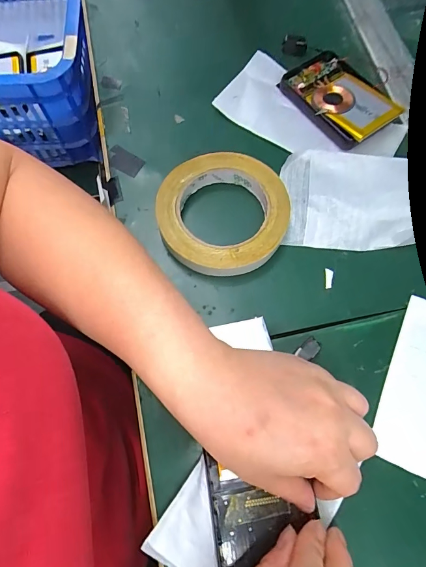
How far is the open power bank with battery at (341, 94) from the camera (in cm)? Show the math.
Opposite edges: (302, 63), (377, 132)
Actual span ~ 10.3 cm
Apparent span = sqrt((377 - 302)**2 + (132 - 63)**2) = 102 px
Focal length ~ 370 px
Distance from the camera = focal length * actual span / apparent span = 370 * 10.3 / 102 = 37.4 cm
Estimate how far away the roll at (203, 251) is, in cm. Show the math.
Opposite edges: (155, 212), (290, 212)
Actual span ~ 12.0 cm
Apparent span = 290 - 155 = 135 px
Distance from the camera = focal length * actual span / apparent span = 370 * 12.0 / 135 = 32.9 cm
